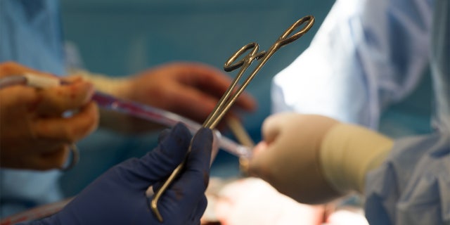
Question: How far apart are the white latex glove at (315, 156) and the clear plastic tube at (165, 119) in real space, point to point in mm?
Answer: about 253mm

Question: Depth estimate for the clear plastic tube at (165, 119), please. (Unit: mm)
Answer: about 1005mm

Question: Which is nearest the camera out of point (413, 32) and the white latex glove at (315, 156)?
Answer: the white latex glove at (315, 156)

